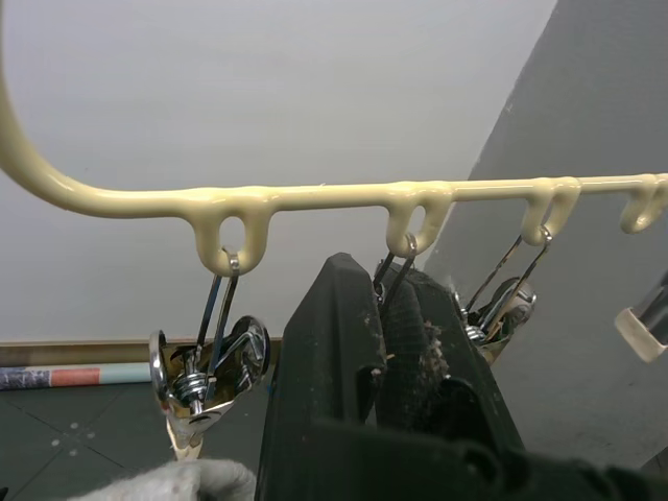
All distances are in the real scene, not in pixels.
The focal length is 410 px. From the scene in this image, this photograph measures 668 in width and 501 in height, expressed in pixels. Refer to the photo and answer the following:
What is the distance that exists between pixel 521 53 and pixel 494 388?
83.9 centimetres

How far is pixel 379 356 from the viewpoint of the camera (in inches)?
2.49

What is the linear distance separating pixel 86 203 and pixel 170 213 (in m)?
0.015

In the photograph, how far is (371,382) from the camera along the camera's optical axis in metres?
0.062

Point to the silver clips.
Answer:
(408,261)

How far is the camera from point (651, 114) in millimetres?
545

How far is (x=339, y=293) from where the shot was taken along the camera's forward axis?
0.073 metres

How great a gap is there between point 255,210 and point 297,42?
1.966 feet

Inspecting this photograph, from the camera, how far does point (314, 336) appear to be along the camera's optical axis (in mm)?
67

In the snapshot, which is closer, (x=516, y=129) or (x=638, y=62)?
(x=638, y=62)

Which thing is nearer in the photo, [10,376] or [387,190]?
[387,190]

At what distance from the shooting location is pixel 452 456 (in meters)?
0.051

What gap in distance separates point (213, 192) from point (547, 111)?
761mm

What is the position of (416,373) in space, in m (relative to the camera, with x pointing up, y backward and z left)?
(-0.020, -0.067, -0.014)

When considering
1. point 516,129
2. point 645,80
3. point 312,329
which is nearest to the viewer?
point 312,329

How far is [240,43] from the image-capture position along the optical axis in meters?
0.586

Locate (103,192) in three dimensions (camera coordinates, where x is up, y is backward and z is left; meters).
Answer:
(0.012, -0.079, 0.045)

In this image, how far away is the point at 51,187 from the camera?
2.94 inches
